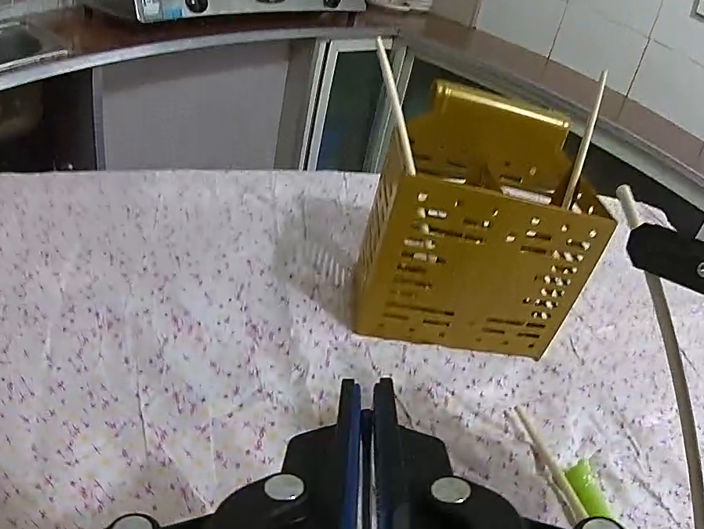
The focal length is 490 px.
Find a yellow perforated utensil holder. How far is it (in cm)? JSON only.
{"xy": [463, 262], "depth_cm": 30.7}
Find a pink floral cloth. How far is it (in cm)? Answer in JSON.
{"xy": [19, 362], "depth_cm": 24.6}
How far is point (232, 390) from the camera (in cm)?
27.9
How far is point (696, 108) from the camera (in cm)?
130.2
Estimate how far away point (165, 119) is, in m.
0.98
